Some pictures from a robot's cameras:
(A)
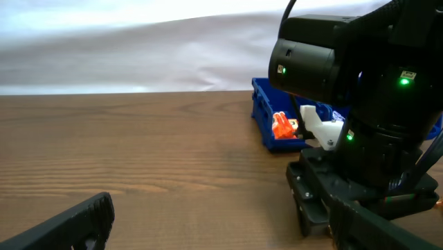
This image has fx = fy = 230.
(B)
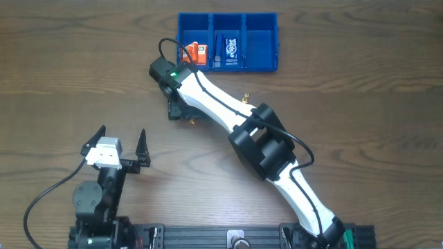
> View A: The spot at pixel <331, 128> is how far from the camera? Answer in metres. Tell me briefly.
The camera is 0.254m from the spot at pixel <331, 128>.
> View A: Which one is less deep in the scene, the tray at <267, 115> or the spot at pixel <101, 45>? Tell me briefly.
That would be the tray at <267, 115>.
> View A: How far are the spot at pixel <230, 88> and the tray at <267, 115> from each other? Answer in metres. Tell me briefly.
Straight line: 0.230m.
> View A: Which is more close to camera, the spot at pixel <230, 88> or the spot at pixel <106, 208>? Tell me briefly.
It looks like the spot at pixel <106, 208> is nearer.
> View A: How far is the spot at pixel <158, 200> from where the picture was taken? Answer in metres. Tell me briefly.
Somewhere near 0.304m.
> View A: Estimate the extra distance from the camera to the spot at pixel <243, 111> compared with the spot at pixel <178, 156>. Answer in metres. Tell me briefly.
Roughly 0.135m farther from the camera.
